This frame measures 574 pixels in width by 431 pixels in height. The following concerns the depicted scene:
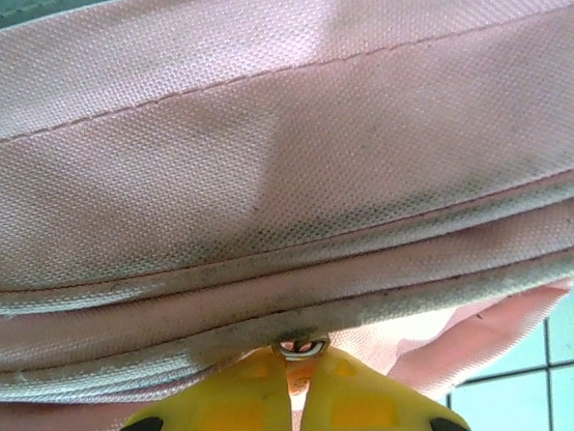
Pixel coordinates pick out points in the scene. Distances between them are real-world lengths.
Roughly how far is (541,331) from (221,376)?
32.6 centimetres

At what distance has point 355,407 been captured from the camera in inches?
2.71

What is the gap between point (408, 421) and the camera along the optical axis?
0.063 meters

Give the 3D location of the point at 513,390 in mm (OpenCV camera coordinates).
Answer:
(169, 130, 303)

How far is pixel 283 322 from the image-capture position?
8.2 cm

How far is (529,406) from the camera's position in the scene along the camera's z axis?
0.309 metres

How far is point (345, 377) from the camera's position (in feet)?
0.252

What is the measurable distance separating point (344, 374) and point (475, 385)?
0.261m

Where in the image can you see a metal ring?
(302, 345)

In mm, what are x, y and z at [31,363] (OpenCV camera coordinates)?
(-53, 30, 82)

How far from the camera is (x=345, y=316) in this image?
0.273 ft

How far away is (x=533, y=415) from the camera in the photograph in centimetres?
30.9

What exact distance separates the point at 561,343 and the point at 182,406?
0.358m

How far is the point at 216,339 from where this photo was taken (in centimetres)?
8.1

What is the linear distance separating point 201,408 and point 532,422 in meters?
0.336
